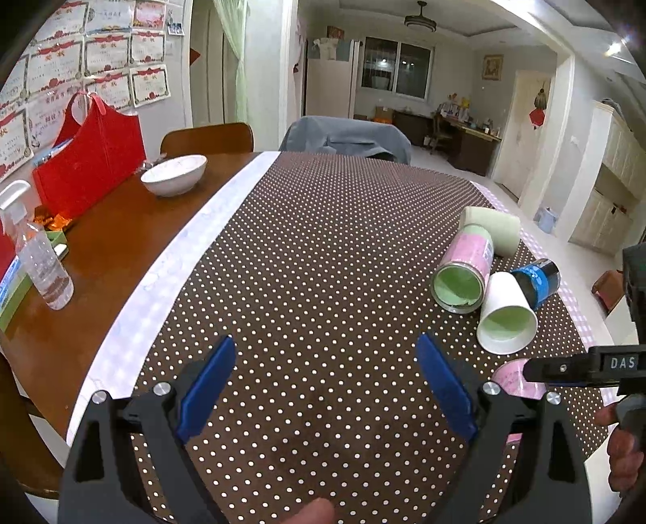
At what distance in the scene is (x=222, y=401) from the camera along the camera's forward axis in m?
0.184

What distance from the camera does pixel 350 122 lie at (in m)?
0.876

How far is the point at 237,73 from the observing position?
1.585 m

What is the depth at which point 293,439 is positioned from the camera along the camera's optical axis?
16.6 centimetres

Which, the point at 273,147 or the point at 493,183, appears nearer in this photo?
the point at 273,147

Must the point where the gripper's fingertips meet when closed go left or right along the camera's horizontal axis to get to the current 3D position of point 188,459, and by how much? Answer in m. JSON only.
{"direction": "left", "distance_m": 0.035}

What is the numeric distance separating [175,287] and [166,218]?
21.0 cm

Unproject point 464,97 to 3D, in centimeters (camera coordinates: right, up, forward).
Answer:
(285.8, 355.5, 357.8)

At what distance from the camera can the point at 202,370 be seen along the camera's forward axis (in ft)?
0.263

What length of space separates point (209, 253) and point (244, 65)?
226.8cm

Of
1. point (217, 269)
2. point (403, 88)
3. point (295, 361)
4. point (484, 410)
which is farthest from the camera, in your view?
point (403, 88)

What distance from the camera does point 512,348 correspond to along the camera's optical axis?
222 mm

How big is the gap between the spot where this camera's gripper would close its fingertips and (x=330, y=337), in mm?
119

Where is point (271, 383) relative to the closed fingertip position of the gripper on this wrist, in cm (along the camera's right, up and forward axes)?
(-4.8, -6.7, 7.3)

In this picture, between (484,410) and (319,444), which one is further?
(319,444)

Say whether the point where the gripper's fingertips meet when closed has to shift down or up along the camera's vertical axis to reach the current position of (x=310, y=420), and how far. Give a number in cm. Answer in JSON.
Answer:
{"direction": "down", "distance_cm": 9.1}

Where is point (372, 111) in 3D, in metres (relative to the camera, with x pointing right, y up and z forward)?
(0.958, 3.181, 4.181)

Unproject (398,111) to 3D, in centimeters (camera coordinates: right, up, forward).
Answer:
(137.5, 299.0, 382.7)

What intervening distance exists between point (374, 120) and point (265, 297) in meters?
5.025

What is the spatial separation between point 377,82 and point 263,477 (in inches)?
213.06

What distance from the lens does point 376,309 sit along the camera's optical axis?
0.276 m

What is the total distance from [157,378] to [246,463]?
0.120 meters

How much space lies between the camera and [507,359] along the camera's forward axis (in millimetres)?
226

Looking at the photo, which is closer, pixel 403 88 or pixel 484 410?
pixel 484 410

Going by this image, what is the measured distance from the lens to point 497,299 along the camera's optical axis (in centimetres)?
22.3

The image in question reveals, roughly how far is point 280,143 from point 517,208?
3.073m

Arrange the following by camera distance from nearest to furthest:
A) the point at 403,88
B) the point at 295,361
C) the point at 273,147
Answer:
the point at 295,361, the point at 273,147, the point at 403,88
